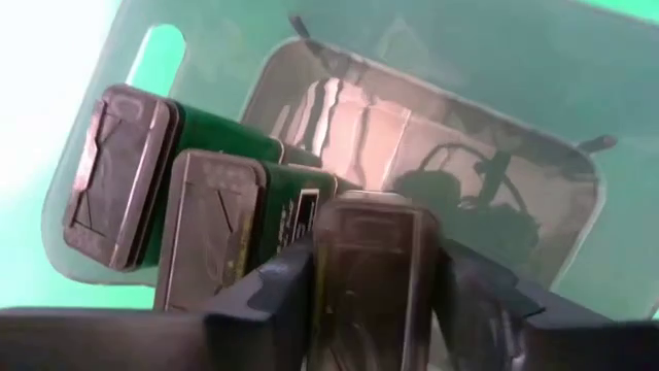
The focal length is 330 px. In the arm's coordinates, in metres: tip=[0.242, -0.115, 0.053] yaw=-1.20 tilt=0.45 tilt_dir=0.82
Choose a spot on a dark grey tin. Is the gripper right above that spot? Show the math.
Dark grey tin: pixel (373, 232)
Going straight down, the gripper lands at: (363, 247)
Error right in the image ≈ 0.006 m
Error up in the image ≈ 0.006 m
Image right, in the arm's axes = (cos(yaw), sin(yaw)) = (cos(-1.20), sin(-1.20)) = (0.362, -0.932)
Image up, in the arm's axes = (-sin(yaw), cos(yaw)) = (0.932, 0.362)
Move = error right × image right + error up × image up = 0.006 × (0.362, -0.932) + 0.006 × (0.932, 0.362) = (0.008, -0.003) m
Goal = tip + move = (0.242, -0.115) + (0.008, -0.003) = (0.250, -0.118) m
Length of the move = √(0.008² + (-0.003)²) = 0.009 m
Lined up (within 0.02 m)? 0.009 < 0.02, so yes
